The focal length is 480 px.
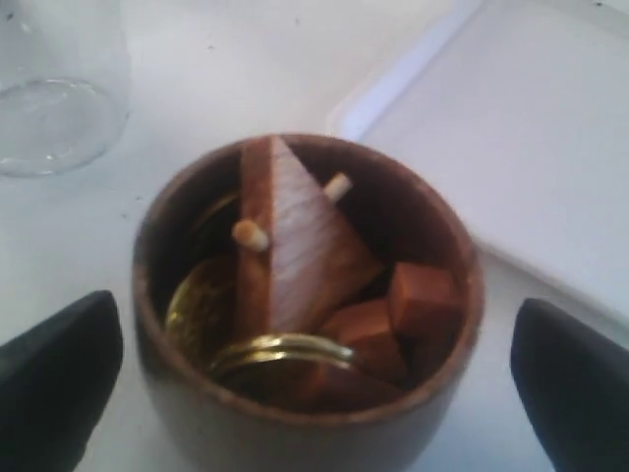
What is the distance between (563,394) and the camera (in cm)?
9.9

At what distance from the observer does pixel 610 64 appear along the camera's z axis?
0.271m

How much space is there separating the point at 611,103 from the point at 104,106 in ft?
0.800

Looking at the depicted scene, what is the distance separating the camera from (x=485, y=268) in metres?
0.176

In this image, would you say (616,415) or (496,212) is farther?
(496,212)

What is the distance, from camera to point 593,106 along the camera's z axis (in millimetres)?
244

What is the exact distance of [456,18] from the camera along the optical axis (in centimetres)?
28.2

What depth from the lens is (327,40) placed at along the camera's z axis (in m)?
0.265

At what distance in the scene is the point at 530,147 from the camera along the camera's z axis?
21.9cm

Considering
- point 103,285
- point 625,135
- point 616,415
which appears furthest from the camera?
point 625,135

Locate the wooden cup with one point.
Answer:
(305, 412)

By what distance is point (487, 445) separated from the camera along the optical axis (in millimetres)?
137

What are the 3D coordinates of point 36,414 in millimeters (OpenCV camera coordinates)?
(-49, 36, 87)

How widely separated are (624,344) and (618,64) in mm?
180

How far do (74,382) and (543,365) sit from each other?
0.325 feet

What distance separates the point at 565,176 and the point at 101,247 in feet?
0.618

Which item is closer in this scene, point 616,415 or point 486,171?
point 616,415

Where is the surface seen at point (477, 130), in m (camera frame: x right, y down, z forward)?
(0.076, -0.039, 0.224)
